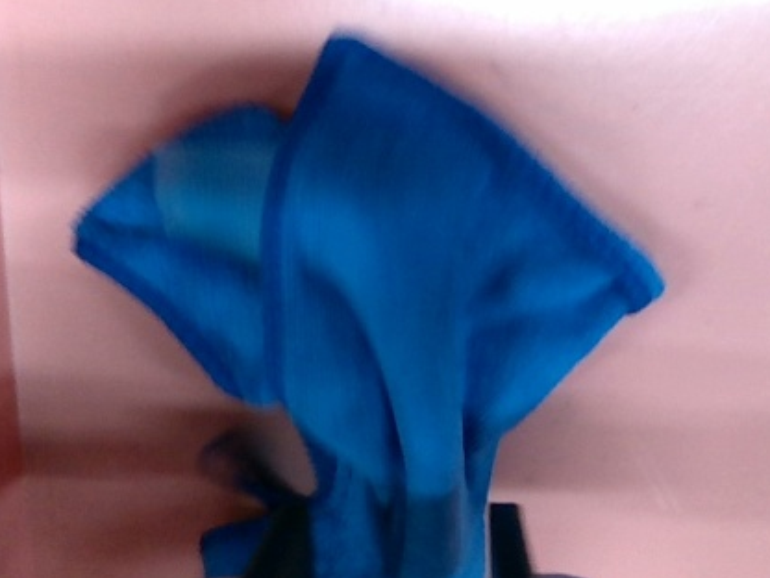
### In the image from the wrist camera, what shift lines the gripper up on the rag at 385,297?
left 0.002 m, then up 0.057 m

